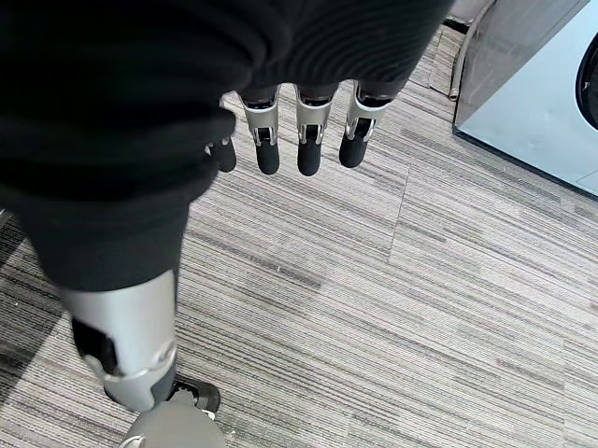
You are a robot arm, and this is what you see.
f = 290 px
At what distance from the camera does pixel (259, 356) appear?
~54.9cm
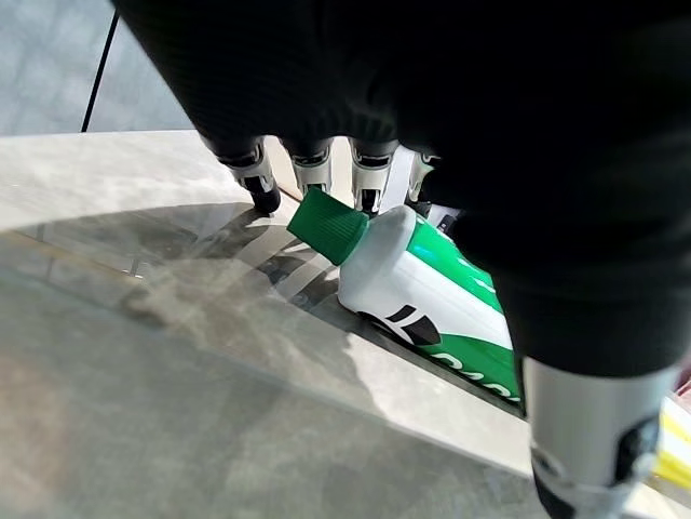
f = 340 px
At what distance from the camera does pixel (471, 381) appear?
~14.0cm
